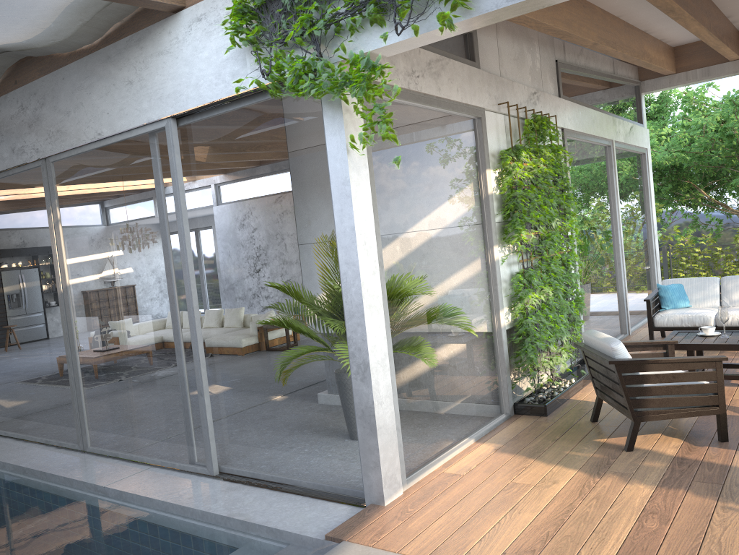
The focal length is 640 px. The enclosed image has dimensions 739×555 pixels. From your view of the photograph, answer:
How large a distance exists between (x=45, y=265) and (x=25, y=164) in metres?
0.97

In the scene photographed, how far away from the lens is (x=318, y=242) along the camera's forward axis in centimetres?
416

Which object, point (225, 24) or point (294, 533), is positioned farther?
point (225, 24)

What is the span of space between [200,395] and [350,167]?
2214 millimetres

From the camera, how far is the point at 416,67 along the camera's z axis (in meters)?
4.54

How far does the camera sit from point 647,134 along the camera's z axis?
33.7ft

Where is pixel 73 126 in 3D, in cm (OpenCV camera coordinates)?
(-254, -130, 549)

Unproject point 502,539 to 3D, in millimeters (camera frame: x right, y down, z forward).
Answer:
(700, 1375, 3364)

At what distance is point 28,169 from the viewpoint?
6.02 m

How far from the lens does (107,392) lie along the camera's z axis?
564 centimetres

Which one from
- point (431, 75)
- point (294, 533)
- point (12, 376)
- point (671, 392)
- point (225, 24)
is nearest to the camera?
point (294, 533)

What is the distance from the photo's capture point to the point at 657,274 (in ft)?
33.9

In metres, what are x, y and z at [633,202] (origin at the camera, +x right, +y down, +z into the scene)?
(3.95, -1.11, 9.55)

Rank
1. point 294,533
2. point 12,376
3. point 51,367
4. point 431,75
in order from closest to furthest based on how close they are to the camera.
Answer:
point 294,533 → point 431,75 → point 51,367 → point 12,376

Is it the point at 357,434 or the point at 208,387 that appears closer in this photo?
the point at 357,434

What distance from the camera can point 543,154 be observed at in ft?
19.6

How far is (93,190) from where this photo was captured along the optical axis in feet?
17.9

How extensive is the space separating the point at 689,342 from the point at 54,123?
603cm

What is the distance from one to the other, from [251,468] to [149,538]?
91 cm

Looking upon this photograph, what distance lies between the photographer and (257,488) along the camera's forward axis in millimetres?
4556

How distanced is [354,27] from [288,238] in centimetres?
141

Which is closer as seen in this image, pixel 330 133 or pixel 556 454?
pixel 330 133

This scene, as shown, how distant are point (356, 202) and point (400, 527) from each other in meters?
1.90
